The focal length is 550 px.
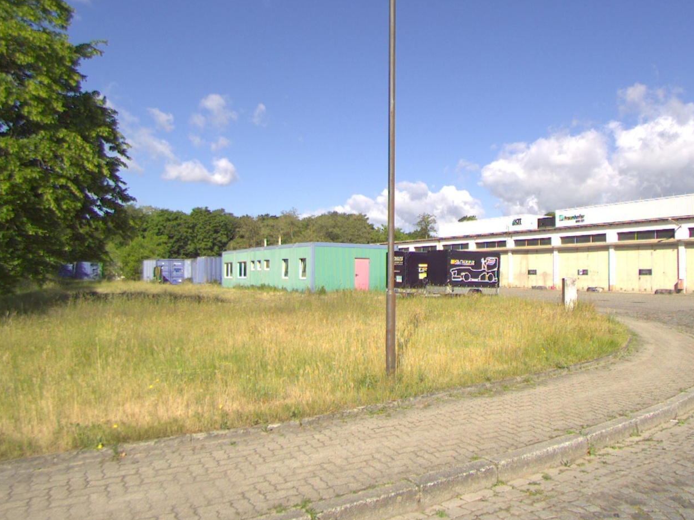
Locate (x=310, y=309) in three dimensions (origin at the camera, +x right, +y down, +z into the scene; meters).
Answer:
(-0.92, 1.21, 14.17)

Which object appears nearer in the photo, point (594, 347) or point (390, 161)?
point (390, 161)

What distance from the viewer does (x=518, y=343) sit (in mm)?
8343

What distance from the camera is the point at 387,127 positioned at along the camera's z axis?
6559mm

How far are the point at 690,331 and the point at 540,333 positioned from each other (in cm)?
640

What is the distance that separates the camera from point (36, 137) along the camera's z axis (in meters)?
13.2

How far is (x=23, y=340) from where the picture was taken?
8692 mm

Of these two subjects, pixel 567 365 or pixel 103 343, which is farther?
pixel 103 343

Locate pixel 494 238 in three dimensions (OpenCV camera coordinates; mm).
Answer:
(15867, -2275, 58589)

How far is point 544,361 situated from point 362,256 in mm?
25328

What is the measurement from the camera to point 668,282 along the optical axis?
4148cm

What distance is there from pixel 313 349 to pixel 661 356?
19.5 ft

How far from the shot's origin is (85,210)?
58.5 ft

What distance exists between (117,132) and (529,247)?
148 ft

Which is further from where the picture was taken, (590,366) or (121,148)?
(121,148)

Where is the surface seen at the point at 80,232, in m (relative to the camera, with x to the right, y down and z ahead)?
(-8.01, -0.81, 16.88)

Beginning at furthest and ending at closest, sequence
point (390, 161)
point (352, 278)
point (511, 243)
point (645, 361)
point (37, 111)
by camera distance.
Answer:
1. point (511, 243)
2. point (352, 278)
3. point (37, 111)
4. point (645, 361)
5. point (390, 161)

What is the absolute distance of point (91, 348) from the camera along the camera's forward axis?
7961mm

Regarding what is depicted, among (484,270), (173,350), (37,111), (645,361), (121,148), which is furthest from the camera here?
(484,270)

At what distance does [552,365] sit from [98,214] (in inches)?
521

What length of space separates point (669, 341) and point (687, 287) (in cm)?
3484

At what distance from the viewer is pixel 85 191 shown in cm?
1543

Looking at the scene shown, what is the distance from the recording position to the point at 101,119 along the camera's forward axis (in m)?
17.5
